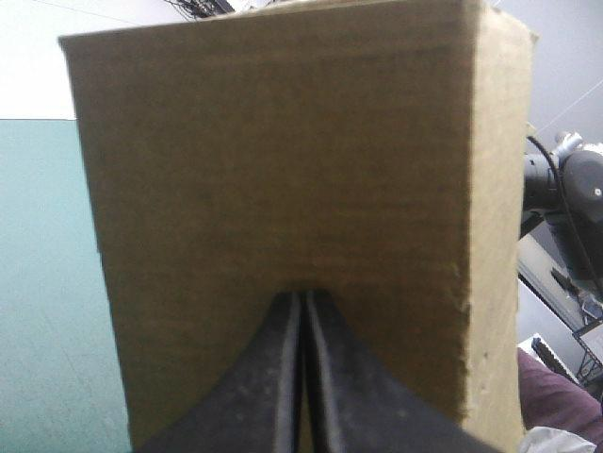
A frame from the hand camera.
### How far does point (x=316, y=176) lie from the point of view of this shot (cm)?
11 cm

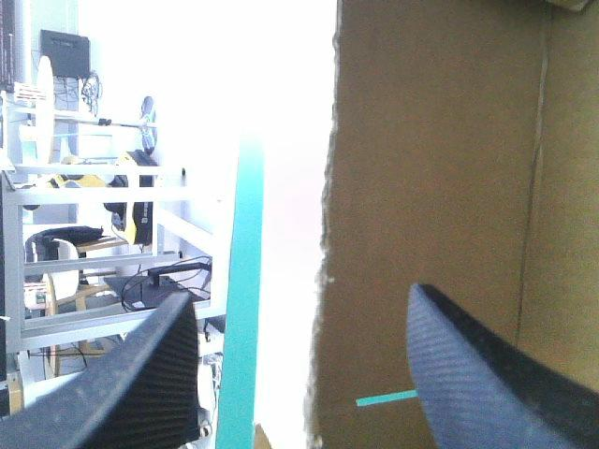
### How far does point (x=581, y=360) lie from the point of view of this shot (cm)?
27 cm

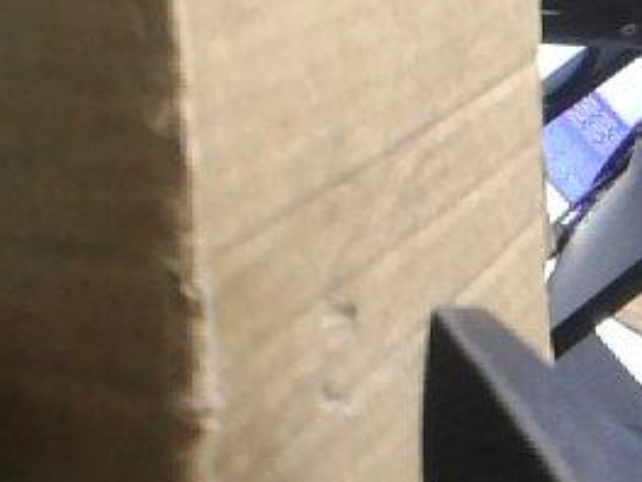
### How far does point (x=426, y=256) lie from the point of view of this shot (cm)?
16 cm

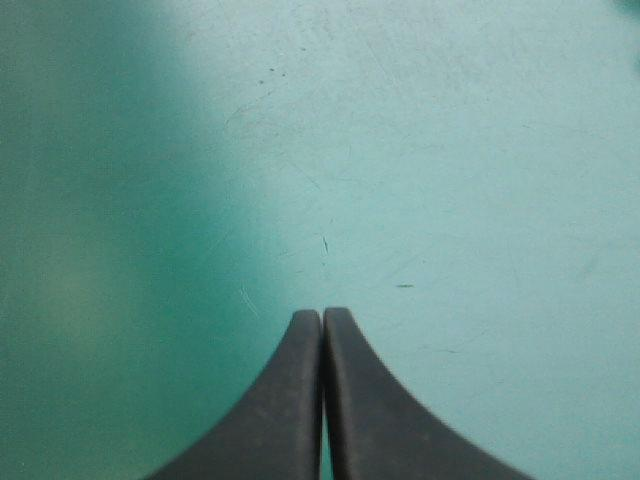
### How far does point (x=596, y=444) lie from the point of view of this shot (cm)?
23 cm

